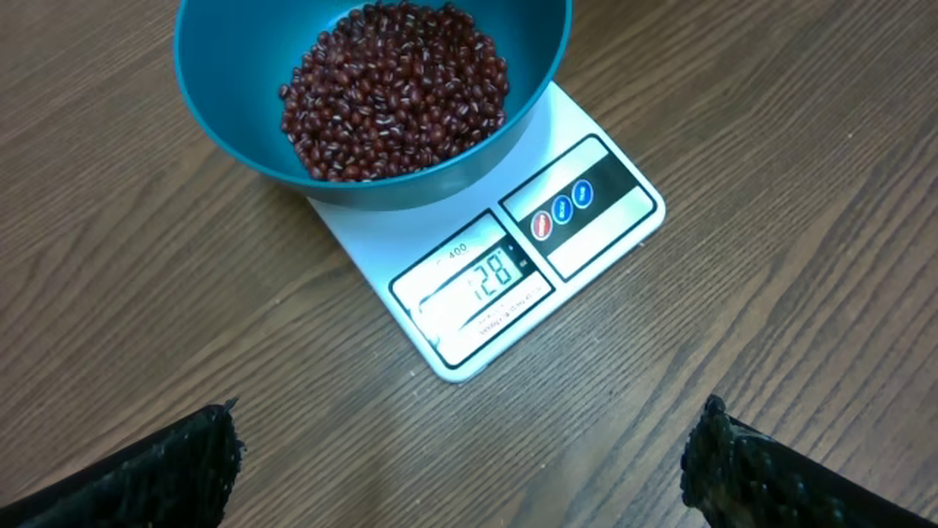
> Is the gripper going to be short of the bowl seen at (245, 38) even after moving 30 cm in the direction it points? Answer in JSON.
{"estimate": false}
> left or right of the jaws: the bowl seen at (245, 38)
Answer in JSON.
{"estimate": "left"}
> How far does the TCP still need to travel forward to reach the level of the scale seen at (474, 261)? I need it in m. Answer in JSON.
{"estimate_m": 0.153}
